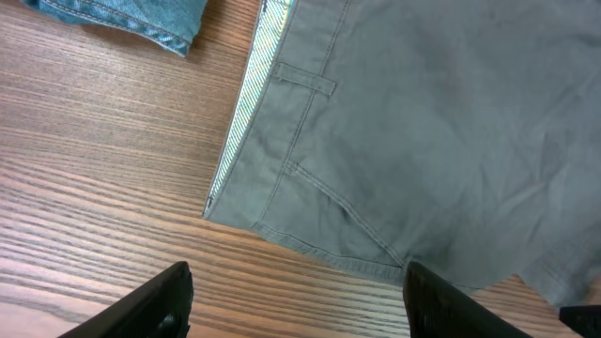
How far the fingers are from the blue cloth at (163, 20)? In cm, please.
17.0 cm
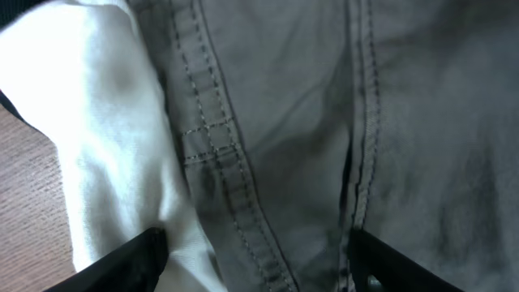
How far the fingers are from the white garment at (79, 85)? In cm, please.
8.4 cm
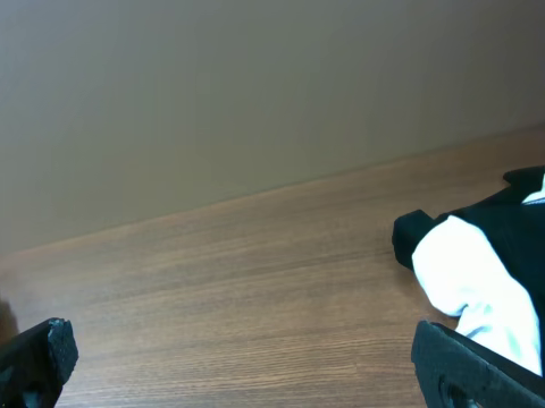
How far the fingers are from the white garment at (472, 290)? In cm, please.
25.0 cm
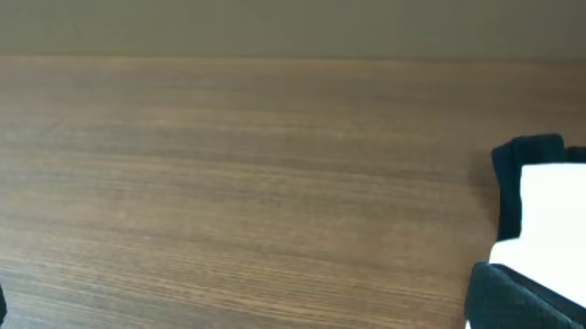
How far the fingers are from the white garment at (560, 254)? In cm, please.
27.9 cm
